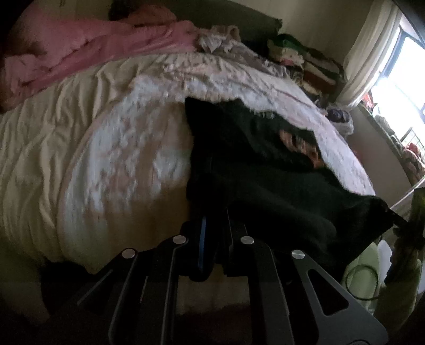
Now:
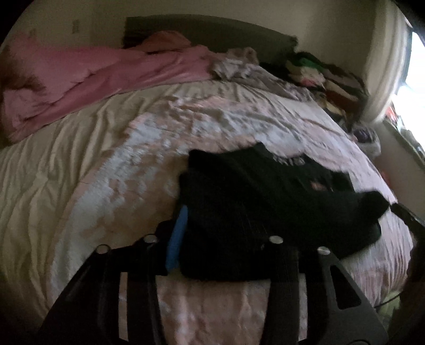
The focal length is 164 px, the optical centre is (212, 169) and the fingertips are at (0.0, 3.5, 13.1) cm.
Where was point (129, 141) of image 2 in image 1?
[134, 92]
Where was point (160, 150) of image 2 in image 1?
[161, 98]
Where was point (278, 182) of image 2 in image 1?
[252, 124]
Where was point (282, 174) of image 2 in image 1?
[256, 120]
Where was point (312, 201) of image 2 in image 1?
[279, 142]
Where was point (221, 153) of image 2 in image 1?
[209, 101]
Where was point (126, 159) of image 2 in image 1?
[134, 104]
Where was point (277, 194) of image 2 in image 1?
[252, 131]
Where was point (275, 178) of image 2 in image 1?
[250, 121]
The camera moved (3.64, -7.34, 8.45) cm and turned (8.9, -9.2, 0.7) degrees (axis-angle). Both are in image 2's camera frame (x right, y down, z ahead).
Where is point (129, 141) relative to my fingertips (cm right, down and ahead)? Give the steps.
In image 1: (134, 92)
Lens distortion: too large to triangulate
Depth ~ 30.7 cm
Right of the camera ~ -17.1 cm
Down from the camera ~ -5.7 cm
From the fingertips = (right, down, depth) - fingertips = (-17.1, -5.7, 30.7) - (0.0, 3.5, 13.1) = (-17.1, -9.2, 17.6) cm
Between the fingers? no
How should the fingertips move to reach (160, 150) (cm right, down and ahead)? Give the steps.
In image 1: (161, 98)
Lens distortion: too large to triangulate
Depth ~ 30.1 cm
Right of the camera ~ -9.8 cm
Down from the camera ~ -3.7 cm
From the fingertips = (right, down, depth) - fingertips = (-9.8, -3.7, 30.1) - (0.0, 3.5, 13.1) = (-9.8, -7.2, 17.0) cm
Between the fingers? no
